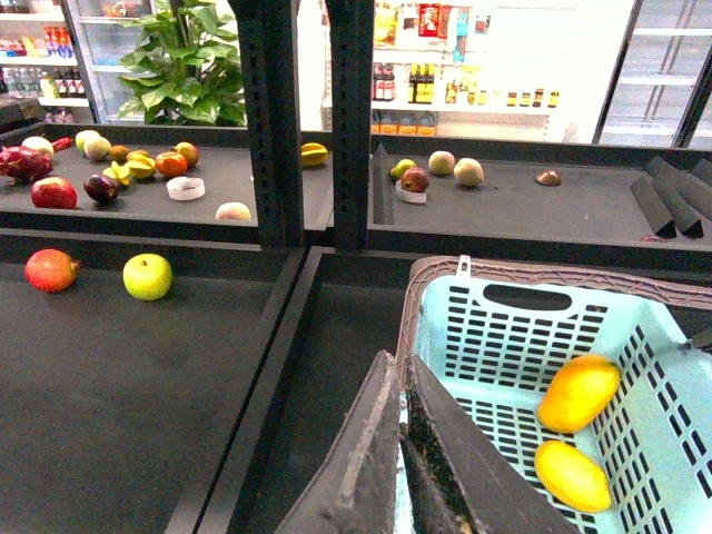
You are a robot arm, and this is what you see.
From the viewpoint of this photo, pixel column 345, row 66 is 70.5 cm away.
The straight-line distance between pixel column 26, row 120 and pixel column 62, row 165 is 36.0 cm.
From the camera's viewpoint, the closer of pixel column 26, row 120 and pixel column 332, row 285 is pixel column 332, row 285.
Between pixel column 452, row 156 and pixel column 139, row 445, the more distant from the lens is pixel column 452, row 156.
